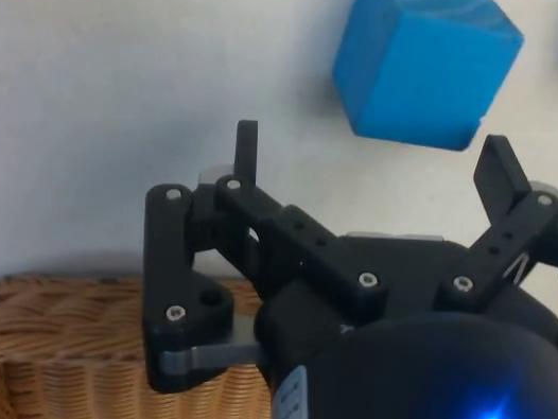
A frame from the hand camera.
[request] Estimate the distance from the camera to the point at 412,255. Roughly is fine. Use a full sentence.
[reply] The camera depth at the point at 412,255 is 15 centimeters.
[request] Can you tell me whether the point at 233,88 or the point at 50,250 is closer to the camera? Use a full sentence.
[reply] The point at 233,88 and the point at 50,250 differ in depth, and the closer of them is the point at 233,88.
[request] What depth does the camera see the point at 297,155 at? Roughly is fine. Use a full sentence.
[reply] The estimated depth of the point at 297,155 from the camera is 31 centimeters.
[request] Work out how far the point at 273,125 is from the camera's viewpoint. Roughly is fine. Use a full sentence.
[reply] The distance from the camera to the point at 273,125 is 30 centimeters.
